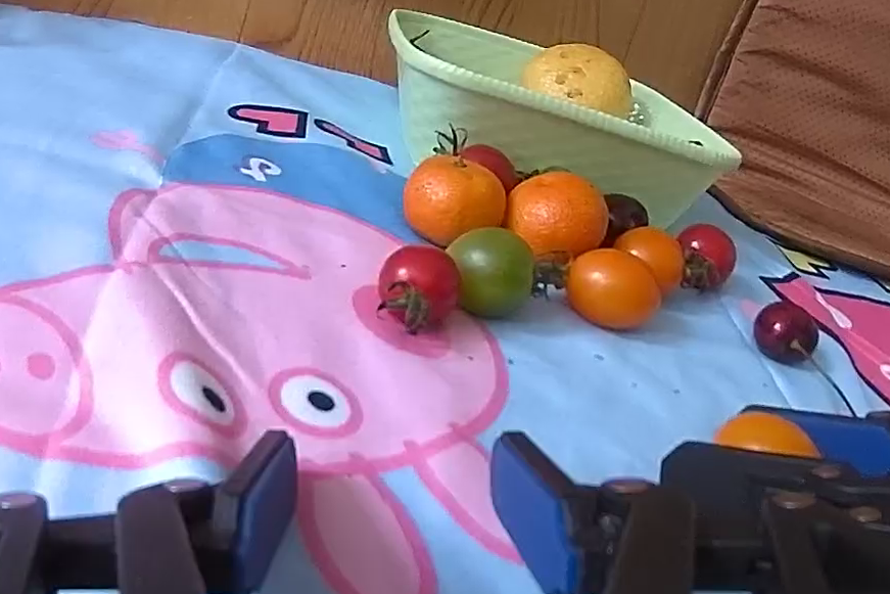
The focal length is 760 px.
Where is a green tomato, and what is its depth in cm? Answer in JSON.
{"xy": [497, 260], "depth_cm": 23.9}
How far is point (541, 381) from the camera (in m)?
0.227
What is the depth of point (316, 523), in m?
0.158
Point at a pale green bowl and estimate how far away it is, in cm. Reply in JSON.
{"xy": [457, 71], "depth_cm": 30.0}
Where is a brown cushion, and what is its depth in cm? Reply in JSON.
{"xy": [883, 112], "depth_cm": 52.1}
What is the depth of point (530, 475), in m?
0.124
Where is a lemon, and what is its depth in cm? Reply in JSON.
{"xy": [576, 71], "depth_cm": 41.2}
